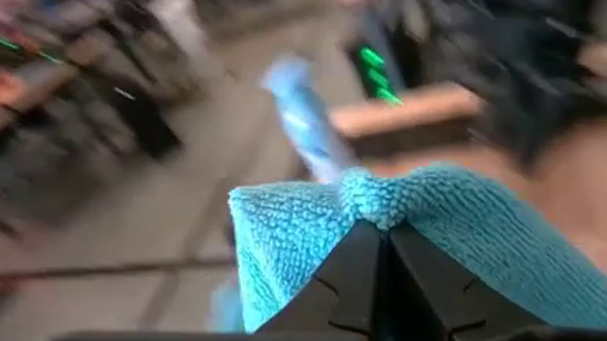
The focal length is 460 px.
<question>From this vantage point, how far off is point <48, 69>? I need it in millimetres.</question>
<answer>It's about 3460 mm away.</answer>
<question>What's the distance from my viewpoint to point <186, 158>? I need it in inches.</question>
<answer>130.6 in from the camera.</answer>
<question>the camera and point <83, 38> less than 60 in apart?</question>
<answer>no</answer>
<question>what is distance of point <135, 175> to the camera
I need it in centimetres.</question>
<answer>About 347.3 cm.</answer>
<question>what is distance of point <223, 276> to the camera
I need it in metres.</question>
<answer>About 2.149 m from the camera.</answer>
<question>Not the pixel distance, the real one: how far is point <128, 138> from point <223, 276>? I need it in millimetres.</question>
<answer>Roughly 2224 mm.</answer>
